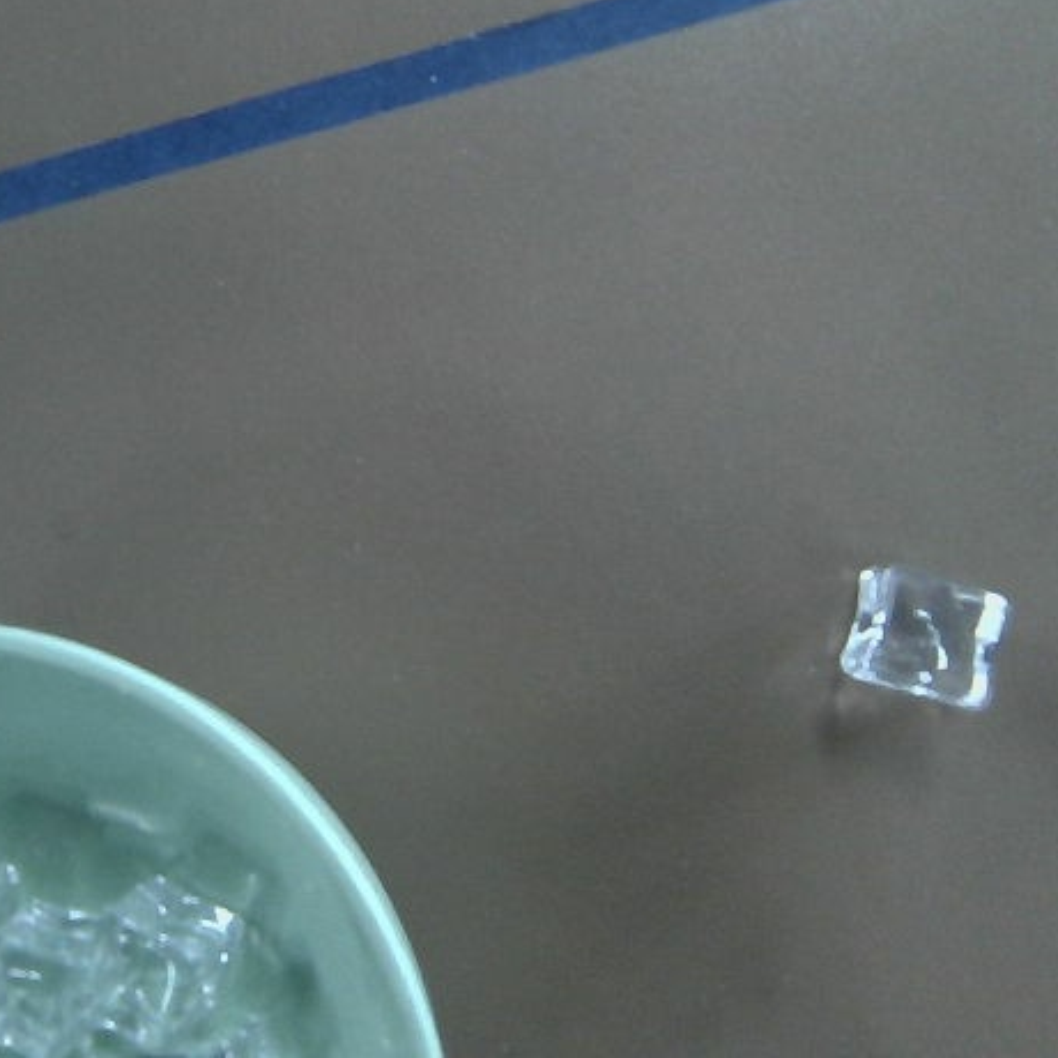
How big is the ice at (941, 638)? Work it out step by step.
Real size: about 2.2 cm
Opposite edges: (856, 619), (995, 651)
Size in the image = sqrt((995 - 856)^2 + (651 - 619)^2) = 143 px
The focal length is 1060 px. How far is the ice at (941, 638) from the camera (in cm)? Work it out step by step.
Distance = focal length * real size / size in the image = 1060 * 2.2 / 143 = 16.3 cm
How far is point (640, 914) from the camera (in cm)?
17.6
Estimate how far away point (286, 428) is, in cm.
19.4
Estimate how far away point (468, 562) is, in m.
0.186
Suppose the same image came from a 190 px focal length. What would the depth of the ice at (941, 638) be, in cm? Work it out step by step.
Distance = focal length * real size / size in the image = 190 * 2.2 / 143 = 2.9 cm
